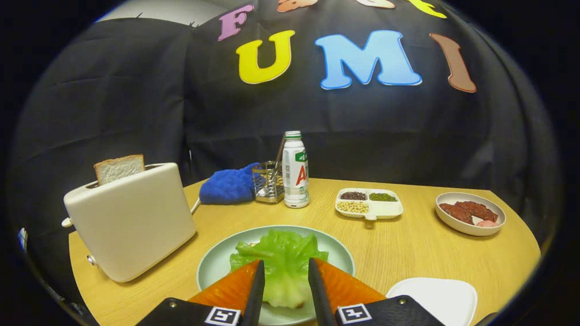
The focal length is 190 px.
<question>camera-to-white bottle at pixel [295, 171] minus camera-to-pale green plate at pixel [215, 263], in cm? Reply in plain English.</question>
<answer>The white bottle at pixel [295, 171] is farther by 22.3cm.</answer>
<question>camera-to-blue cloth at pixel [228, 184] minus camera-to-cream toaster at pixel [134, 223], in cm? Reply in plain English.</question>
<answer>The blue cloth at pixel [228, 184] is farther by 33.9cm.</answer>
<question>camera-to-surface at [298, 232] minus camera-to-surface at [228, 269], in cm? Reply in plain English.</question>
<answer>The surface at [298, 232] is farther by 7.5cm.</answer>
<question>camera-to-surface at [404, 252] minus camera-to-surface at [353, 292], in cm? Reply in plain English.</question>
<answer>The surface at [404, 252] is farther by 16.1cm.</answer>
<question>camera-to-surface at [246, 89] minus camera-to-surface at [180, 234], in cm? Reply in plain English.</question>
<answer>The surface at [246, 89] is farther by 53.9cm.</answer>
<question>depth from camera for the surface at [168, 161]
Report lengths in cm. Reply in plain English.</question>
<answer>Close to 100.7cm.</answer>
